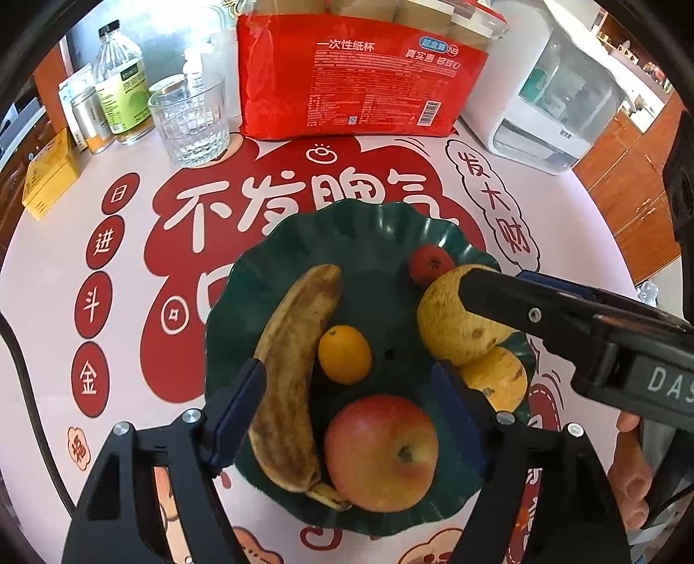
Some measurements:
What's the camera depth reading for the spot at pixel x=226, y=136? -> ~23.6 cm.
hey which is further back, the spot at pixel x=437, y=132 or the spot at pixel x=381, y=277 -> The spot at pixel x=437, y=132.
Is the spot at pixel x=203, y=154 further away from the camera than the spot at pixel x=528, y=369? -> Yep.
So how far away from us is the spot at pixel x=391, y=221 in this picture? -> ~20.3 cm.
